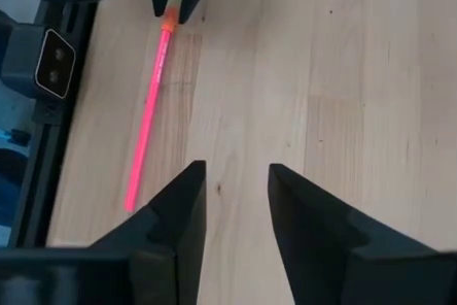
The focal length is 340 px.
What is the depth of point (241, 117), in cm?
27.5
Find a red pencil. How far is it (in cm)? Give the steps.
Location: (171, 17)
Edge pixels: (126, 210), (173, 8)
Apparent size = √((173 − 126)² + (210 − 8)²) = 207 px
Physical size ≈ 17.4 cm
Depth = focal length × physical size ÷ apparent size = 340 × 17.4 ÷ 207 = 28.6 cm
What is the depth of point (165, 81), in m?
0.28
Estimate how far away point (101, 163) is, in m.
0.27
